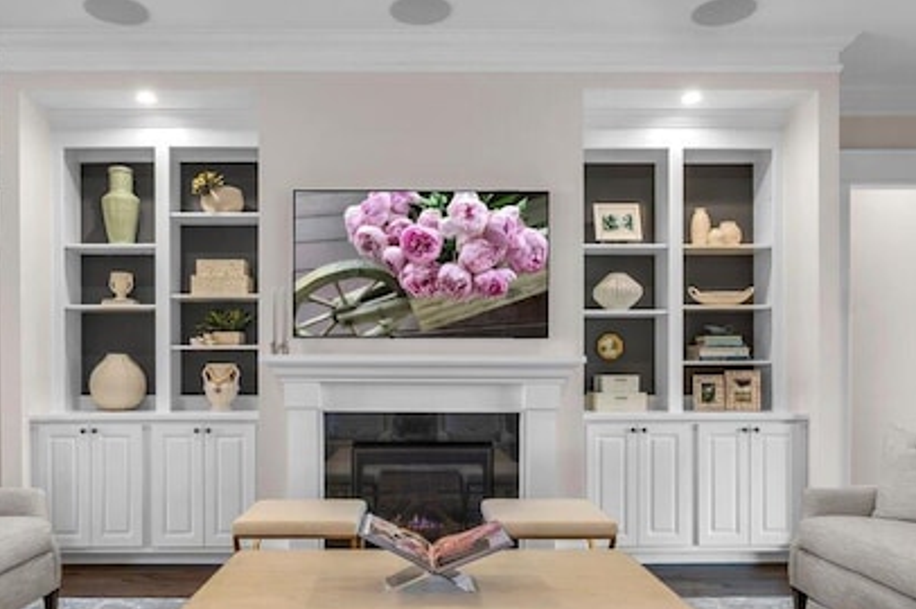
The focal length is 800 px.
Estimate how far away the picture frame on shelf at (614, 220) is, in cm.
486.7
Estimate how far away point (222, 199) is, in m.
4.797
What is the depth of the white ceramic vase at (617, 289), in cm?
483.2
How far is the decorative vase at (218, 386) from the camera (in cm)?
472.3
